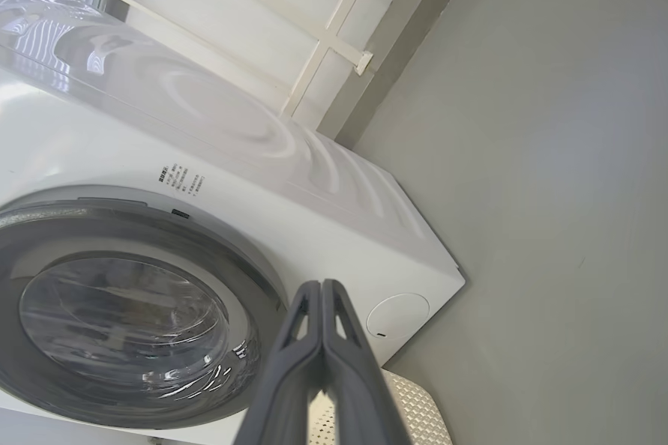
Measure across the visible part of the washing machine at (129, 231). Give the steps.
True size ≈ 62.9 cm
Edges: (94, 423), (164, 47)
Size in the image = √((164 - 94)² + (423 - 47)²) = 382 px
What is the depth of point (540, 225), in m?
0.497
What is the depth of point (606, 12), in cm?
51.5
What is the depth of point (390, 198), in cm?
67.0
